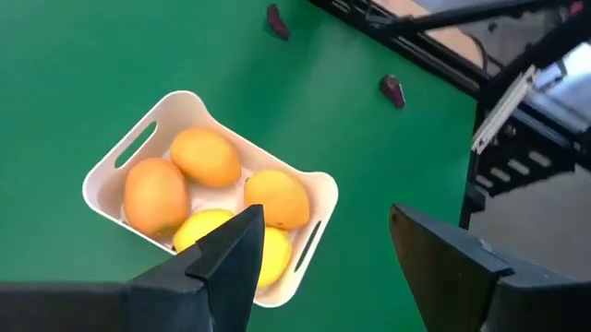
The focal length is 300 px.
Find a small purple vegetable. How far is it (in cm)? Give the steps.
Pixel: (391, 88)
Edges: (382, 78), (405, 102)
Size in pixels = sqrt((405 - 382)^2 + (102 - 78)^2) = 33 px
True size: about 5.3 cm
Distance = focal length * true size / size in pixels = 300 * 5.3 / 33 = 48.2 cm
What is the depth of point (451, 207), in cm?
43.4
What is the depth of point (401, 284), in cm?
36.6
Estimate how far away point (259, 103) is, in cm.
41.0
